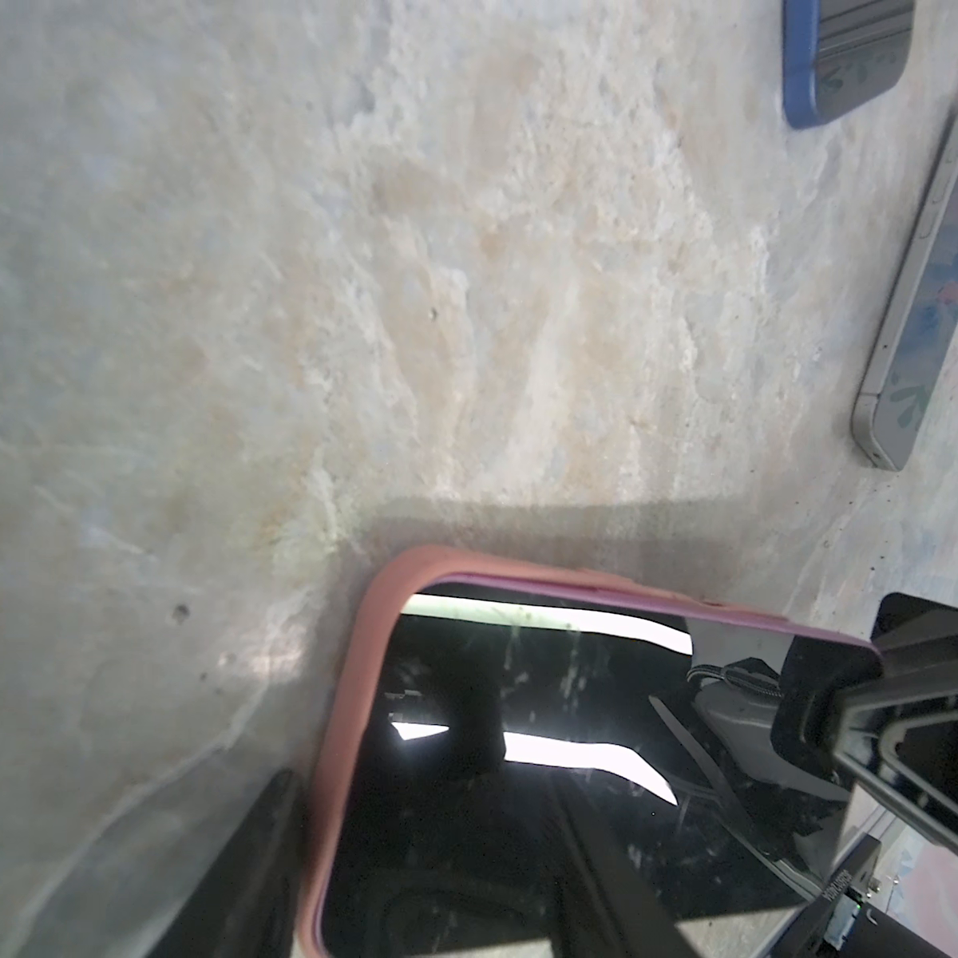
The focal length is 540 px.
> How far forward must the end effector still travel before its fingertips draw even with the pink phone case at <424, 567>? Use centimeters. Roughly is fine.
around 2 cm
> what's the in-plane offset to the pink phone case at <424, 567> from the tool tip's line
Use centimeters. Roughly is fine.
right by 0 cm and up by 3 cm
